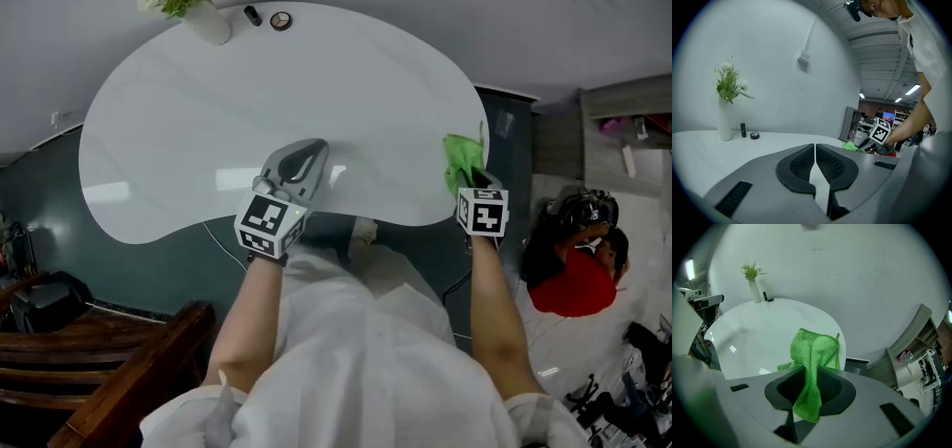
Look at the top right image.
> Which of the spot at (873,91) and the cloth seen at (848,146) is at the front, depth-wise?
[a] the cloth seen at (848,146)
[b] the spot at (873,91)
a
> which one is more distant the spot at (821,112) or the spot at (845,152)
[a] the spot at (821,112)
[b] the spot at (845,152)
a
> The spot at (847,118) or the spot at (837,85), which one's closer?
[a] the spot at (847,118)
[b] the spot at (837,85)
b
> From the viewpoint of this shot, is the spot at (801,167) under 10 centimeters away?
[a] No
[b] Yes
b
> Estimate the distance between the camera and the spot at (815,165).
[a] 20.5 centimeters
[b] 36.9 centimeters
a
> how far apart the cloth seen at (848,146) and the spot at (873,91)
[a] 806.1 centimeters
[b] 1502.0 centimeters
[c] 432.7 centimeters
c
